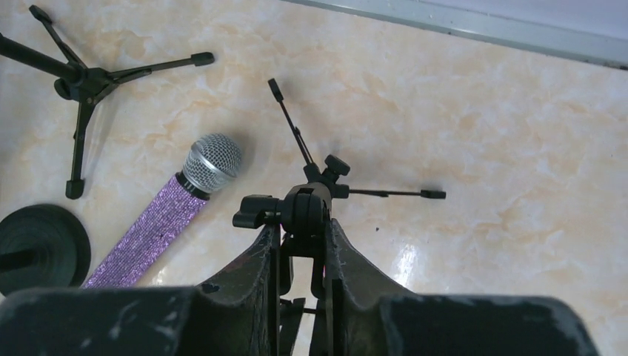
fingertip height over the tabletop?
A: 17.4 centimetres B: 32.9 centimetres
A
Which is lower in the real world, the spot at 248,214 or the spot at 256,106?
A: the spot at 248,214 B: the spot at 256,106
B
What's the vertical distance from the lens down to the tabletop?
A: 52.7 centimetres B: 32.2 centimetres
B
